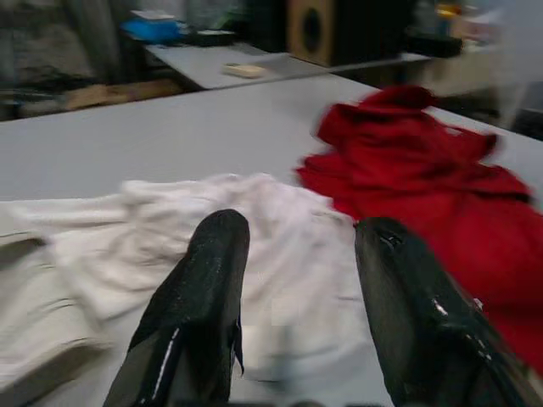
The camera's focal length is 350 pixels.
**Estimate how far from the lens point (x=92, y=279) is. (in millimeters) Digits only.**
262

**Tell me how far into the scene point (x=93, y=290) sits, measured from the camera. (in millimeters) Digits only.**
255

**At what distance from the camera does point (x=387, y=270) appear? (in millimeters) Digits only.**
73

**Depth estimate for point (x=209, y=183), please. (in millimeters) Digits only.**
342

**Depth of point (x=236, y=294) from the viewer? (in millimeters) Digits only.**
77

**Which has the larger distance to the camera, point (x=360, y=264) or point (x=340, y=309)?**
point (x=340, y=309)

**Point (x=93, y=290) from point (x=340, y=309), distance? (in millimeters) Digits only.**
181

